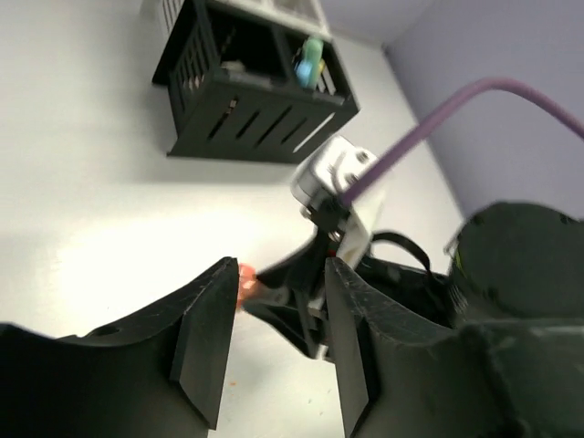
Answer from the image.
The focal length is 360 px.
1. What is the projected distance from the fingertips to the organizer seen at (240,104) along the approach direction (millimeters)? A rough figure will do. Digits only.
221
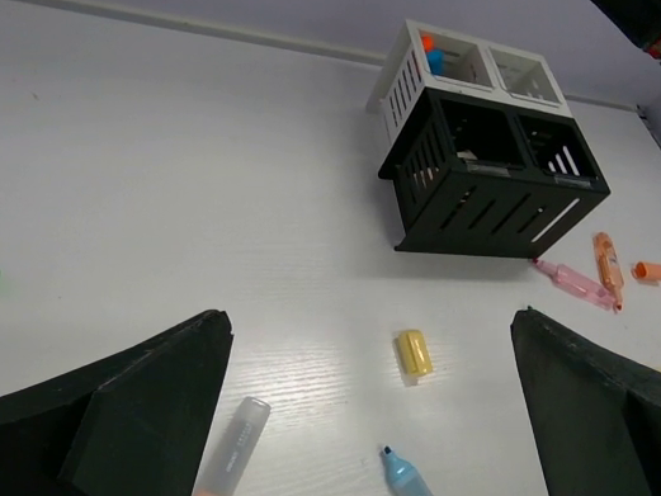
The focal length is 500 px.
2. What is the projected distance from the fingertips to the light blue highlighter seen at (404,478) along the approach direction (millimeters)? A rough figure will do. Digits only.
32
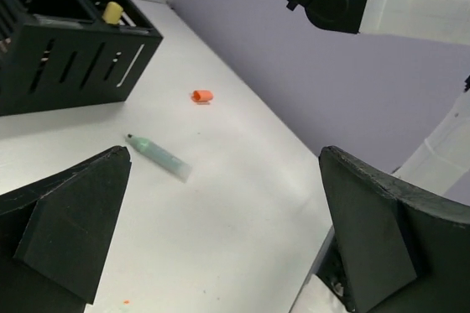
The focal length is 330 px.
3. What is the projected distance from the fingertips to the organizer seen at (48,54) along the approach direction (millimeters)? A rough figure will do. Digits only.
186
